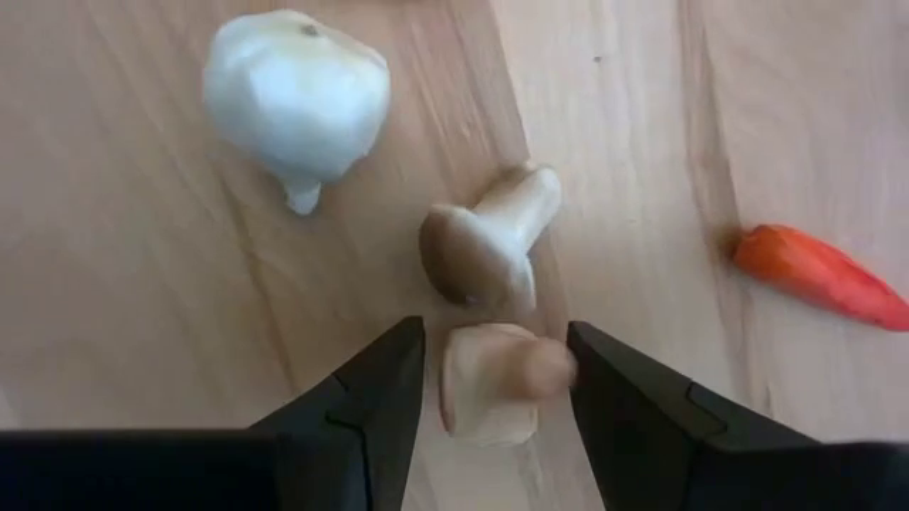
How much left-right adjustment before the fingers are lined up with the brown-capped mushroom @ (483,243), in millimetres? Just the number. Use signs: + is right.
-5

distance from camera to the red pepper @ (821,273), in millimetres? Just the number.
104

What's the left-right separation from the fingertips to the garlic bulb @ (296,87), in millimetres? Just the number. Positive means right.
-38

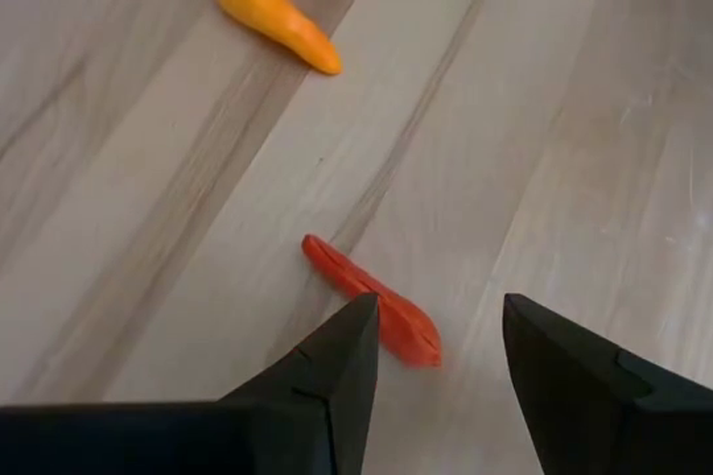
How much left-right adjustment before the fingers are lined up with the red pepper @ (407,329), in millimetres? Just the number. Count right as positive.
-9

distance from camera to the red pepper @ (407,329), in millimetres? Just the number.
134

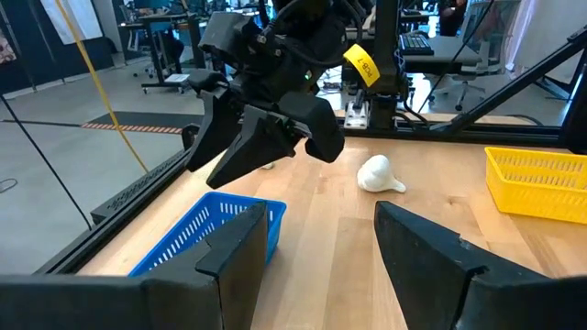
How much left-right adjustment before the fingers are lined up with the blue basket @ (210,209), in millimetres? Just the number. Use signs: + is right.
-124

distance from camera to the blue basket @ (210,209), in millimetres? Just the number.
391

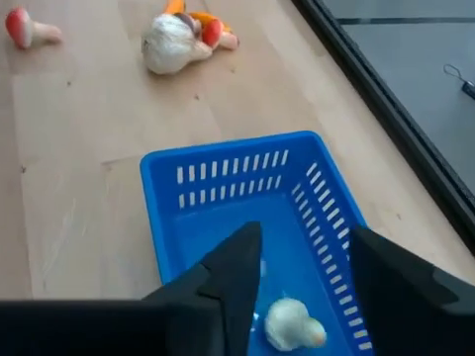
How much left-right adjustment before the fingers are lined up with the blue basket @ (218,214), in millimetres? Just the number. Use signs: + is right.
-53

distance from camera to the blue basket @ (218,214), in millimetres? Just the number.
226

